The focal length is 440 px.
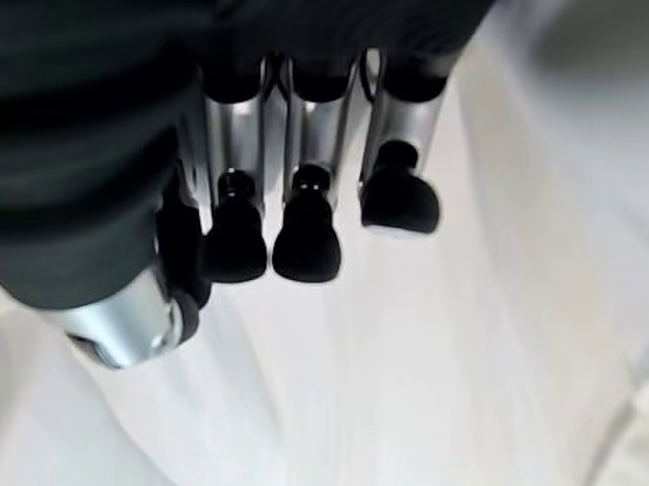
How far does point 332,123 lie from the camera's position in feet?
0.36

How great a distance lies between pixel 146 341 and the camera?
10.0 cm

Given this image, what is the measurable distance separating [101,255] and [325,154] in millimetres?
64

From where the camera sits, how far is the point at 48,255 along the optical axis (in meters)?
0.07

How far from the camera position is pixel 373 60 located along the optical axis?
11.3cm

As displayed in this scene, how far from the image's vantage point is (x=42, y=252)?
0.210 feet

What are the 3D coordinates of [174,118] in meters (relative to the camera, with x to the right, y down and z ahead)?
(-0.024, -0.020, 0.068)

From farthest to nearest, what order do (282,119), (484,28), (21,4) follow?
(484,28) > (282,119) > (21,4)

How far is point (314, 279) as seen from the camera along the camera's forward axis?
0.370 feet

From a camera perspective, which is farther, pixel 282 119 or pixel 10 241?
pixel 282 119

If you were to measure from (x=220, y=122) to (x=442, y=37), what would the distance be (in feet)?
0.16

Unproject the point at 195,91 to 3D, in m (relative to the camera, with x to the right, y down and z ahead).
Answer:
(-0.024, -0.029, 0.082)

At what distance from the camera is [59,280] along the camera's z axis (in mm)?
72

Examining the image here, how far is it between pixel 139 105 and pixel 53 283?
37mm

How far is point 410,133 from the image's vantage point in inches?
4.38

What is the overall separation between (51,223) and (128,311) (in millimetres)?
33

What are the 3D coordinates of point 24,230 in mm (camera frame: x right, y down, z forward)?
(-44, -2, 60)

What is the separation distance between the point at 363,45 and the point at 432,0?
1.4 cm

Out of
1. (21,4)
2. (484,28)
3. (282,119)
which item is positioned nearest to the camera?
(21,4)

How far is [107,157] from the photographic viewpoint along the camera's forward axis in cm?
5.9

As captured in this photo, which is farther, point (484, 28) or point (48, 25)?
point (484, 28)
